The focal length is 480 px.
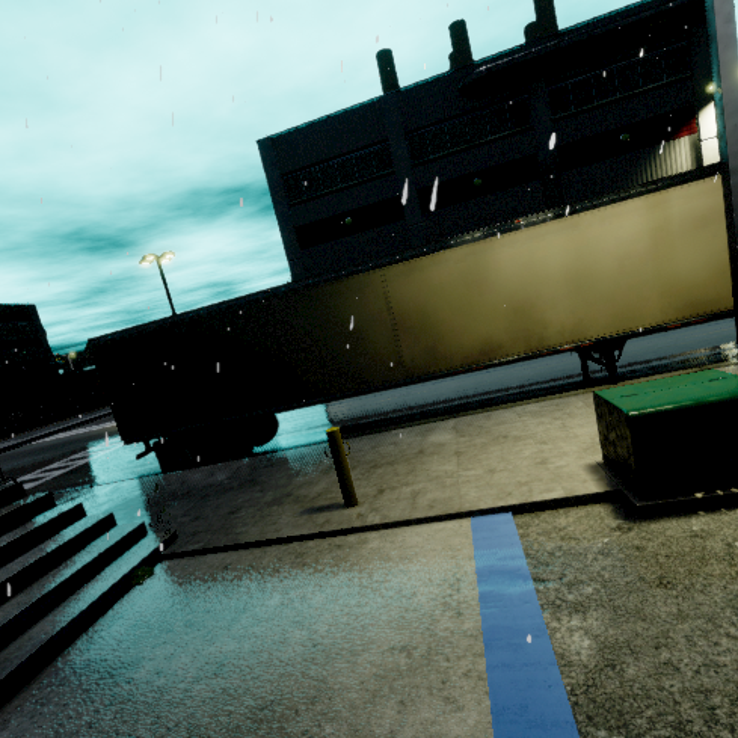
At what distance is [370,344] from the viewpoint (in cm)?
1096

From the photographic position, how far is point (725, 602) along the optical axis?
368cm

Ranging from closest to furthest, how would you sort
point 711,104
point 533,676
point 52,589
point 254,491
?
point 533,676 → point 52,589 → point 254,491 → point 711,104

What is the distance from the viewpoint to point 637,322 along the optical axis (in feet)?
33.1

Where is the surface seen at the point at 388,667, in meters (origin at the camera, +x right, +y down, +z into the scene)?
(0.16, 2.39, 3.64)

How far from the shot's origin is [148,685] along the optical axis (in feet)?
13.2

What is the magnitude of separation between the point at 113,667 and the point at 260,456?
23.7ft

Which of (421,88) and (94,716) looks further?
(421,88)

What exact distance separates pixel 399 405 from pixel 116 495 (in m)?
8.42

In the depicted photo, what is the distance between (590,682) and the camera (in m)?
3.18

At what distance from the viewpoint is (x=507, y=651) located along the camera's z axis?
3.57 m

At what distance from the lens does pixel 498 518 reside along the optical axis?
19.0ft

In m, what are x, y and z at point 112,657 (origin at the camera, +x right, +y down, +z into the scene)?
(-2.64, 2.96, 4.58)

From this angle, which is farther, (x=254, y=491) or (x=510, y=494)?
(x=254, y=491)

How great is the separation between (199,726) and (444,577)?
100 inches

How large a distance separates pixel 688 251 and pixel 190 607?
34.7ft

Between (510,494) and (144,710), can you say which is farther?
(510,494)

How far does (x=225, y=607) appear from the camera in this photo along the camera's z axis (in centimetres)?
508

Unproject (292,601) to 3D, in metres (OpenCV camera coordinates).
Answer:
(-0.83, 2.50, 4.92)

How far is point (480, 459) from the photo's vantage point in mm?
7756

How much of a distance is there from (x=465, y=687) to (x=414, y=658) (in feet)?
1.69

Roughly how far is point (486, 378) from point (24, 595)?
13.9 m

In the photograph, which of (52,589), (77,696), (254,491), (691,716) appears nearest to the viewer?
(691,716)
